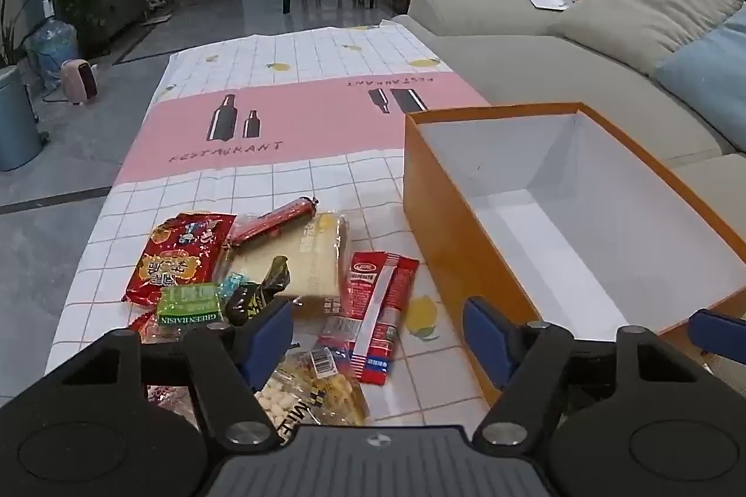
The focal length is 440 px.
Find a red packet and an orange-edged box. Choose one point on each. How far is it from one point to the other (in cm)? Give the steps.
Red packet: pixel (360, 338), depth: about 32.5 cm
Orange-edged box: pixel (542, 211), depth: about 46.2 cm
Gap in the image plane: about 21.7 cm
Depth gap = 46.2 - 32.5 = 13.7 cm
Total distance = sqrt(gap in the image plane^2 + depth gap^2) = sqrt(21.7^2 + 13.7^2) = 25.7 cm
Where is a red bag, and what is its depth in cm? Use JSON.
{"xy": [181, 254], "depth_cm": 37.4}
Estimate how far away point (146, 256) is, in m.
0.369
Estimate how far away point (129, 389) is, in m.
0.064
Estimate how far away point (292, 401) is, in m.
0.240
